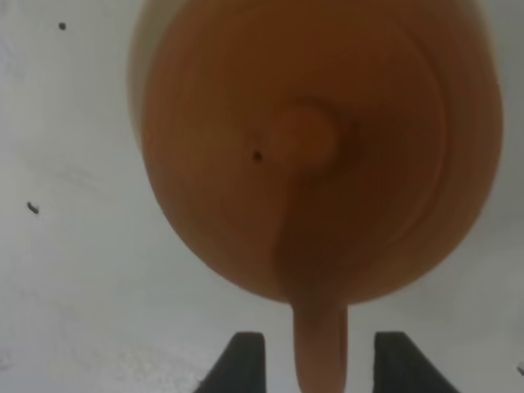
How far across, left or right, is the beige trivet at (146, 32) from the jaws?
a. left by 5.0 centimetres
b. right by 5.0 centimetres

a.

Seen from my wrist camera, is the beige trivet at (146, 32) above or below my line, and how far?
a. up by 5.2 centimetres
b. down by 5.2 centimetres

a.

